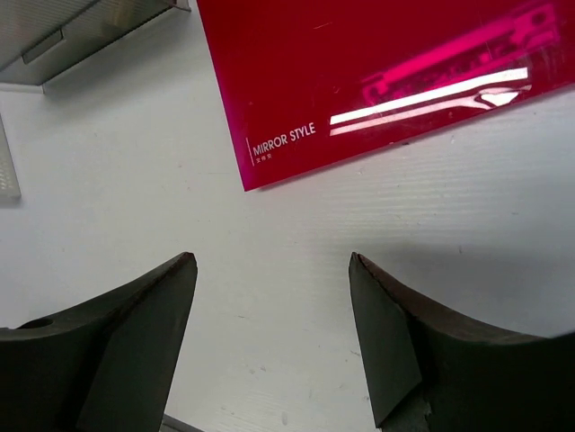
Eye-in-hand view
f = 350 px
Report the point-to-point distance between the red folder at x=377, y=81 and the spot at x=48, y=307. No need to be exact.
23 inches
What's the range from the camera to the red folder at x=377, y=81? No need to be exact.
8 inches
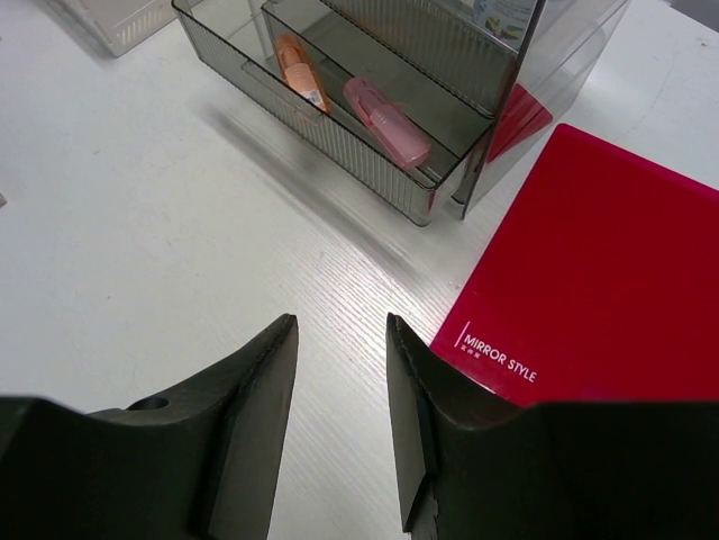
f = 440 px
Report the point-to-point distance between the desk at x=135, y=203 and the notebook at x=595, y=259. No need to be exact.
15 inches
What's the range from the camera to the notebook at x=595, y=259? No need to be exact.
13 inches
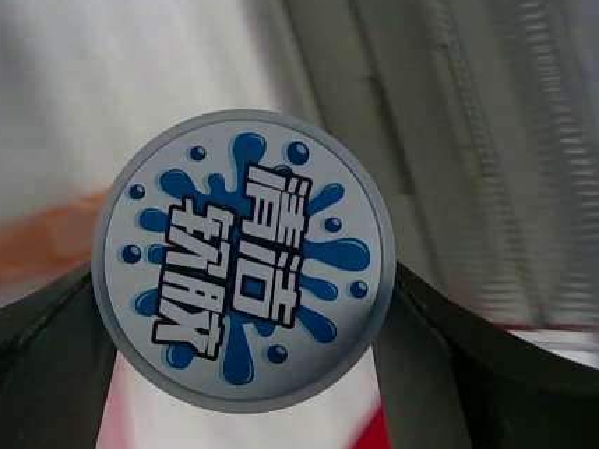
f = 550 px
Report the point-to-point distance between the spot at x=147, y=17 and the round blue-lidded tin at x=242, y=260. No need to be exact.
8 inches
What's the range from the camera to the round blue-lidded tin at x=242, y=260? No need to be exact.
4 inches
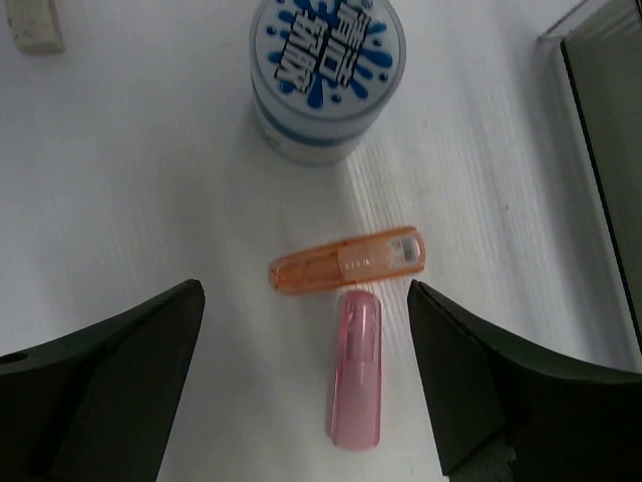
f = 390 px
Report the point-to-point distance between the spot at x=315, y=250 and the spot at x=123, y=292. No need to be exact.
4 inches
What's the range from the camera to the orange tube at x=346, y=261? No need to be exact.
8 inches
